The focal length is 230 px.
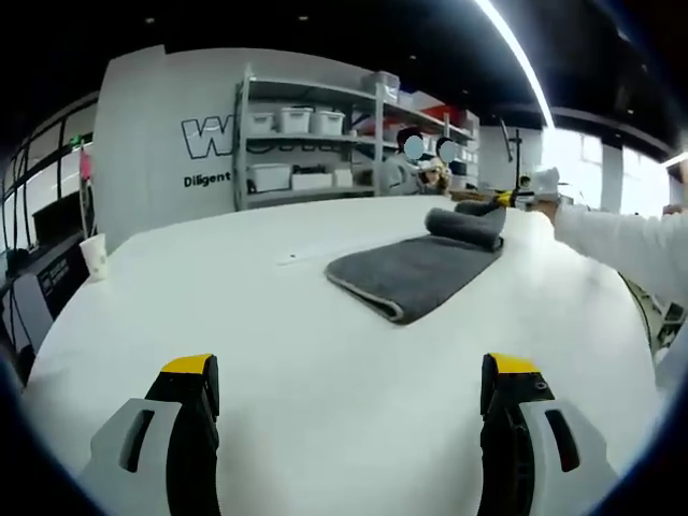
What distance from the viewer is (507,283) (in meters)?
0.282

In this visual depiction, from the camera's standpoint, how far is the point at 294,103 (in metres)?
2.195

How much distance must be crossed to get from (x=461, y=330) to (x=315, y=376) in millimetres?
144

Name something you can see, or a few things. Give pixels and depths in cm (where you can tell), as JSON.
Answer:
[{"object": "towel", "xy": [414, 269], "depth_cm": 30.9}, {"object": "sleeve", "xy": [624, 242]}]

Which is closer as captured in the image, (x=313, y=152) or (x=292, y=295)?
(x=292, y=295)

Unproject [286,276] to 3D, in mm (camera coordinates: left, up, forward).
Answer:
(86, -26, 307)

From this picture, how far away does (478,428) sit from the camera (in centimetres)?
9.8

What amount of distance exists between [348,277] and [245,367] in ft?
0.549

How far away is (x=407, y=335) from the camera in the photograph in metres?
0.196

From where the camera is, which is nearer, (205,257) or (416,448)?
(416,448)

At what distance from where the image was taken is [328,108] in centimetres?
248.7

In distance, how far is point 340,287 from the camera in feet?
0.930

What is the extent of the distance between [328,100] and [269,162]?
106.4 centimetres

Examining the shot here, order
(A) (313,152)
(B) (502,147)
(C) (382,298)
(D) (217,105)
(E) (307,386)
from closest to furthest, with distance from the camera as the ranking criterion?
(E) (307,386), (C) (382,298), (D) (217,105), (A) (313,152), (B) (502,147)

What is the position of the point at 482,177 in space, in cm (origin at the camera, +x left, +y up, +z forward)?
(-344.4, 205.7, 490.0)

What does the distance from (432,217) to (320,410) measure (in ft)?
1.436

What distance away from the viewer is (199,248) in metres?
0.420

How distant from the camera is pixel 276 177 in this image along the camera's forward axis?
211.2cm
